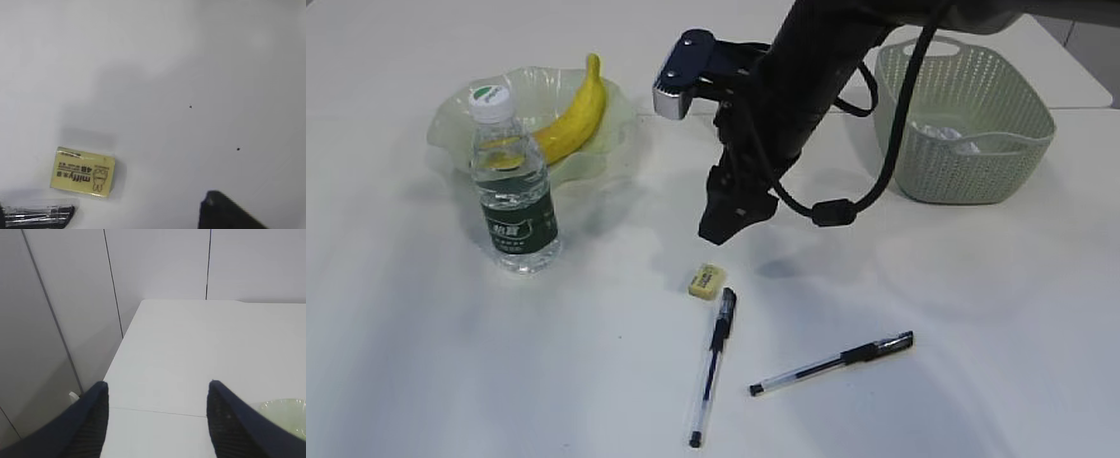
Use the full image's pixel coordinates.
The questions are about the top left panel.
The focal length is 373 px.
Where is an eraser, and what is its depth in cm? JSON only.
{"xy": [82, 172], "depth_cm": 19.9}
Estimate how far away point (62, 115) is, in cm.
21.2
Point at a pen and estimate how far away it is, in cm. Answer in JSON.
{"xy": [36, 219], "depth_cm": 20.1}
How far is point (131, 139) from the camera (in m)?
0.213
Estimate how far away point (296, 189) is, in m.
0.213
